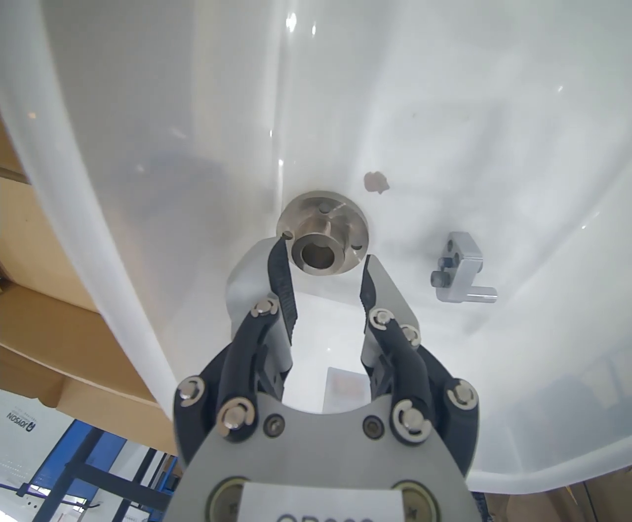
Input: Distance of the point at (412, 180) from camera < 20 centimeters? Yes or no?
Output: Yes.
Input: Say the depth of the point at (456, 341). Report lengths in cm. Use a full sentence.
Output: From where the picture was taken, the point at (456, 341) is about 19.3 centimeters away.
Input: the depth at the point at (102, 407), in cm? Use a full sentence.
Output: The point at (102, 407) is at a depth of 35.0 centimeters.
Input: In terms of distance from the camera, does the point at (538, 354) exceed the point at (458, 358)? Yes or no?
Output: No.
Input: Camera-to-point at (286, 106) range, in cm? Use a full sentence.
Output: Along the camera's viewing axis, the point at (286, 106) is 10.6 centimeters out.
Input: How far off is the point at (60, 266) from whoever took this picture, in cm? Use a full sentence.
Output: The point at (60, 266) sits 19.5 centimeters from the camera.
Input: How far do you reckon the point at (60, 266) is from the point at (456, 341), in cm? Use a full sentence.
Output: Taking depth into account, the point at (60, 266) and the point at (456, 341) are 34.9 centimeters apart.
